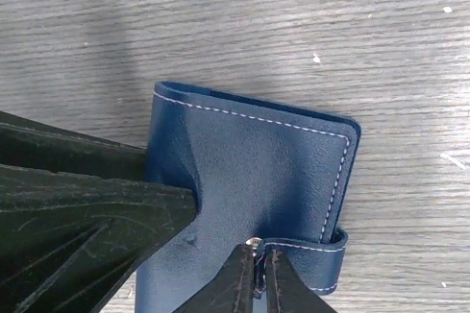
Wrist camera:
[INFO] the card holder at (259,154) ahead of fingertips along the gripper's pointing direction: 2.7 centimetres
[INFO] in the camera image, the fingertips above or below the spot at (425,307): above
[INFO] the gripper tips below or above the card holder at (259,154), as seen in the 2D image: below
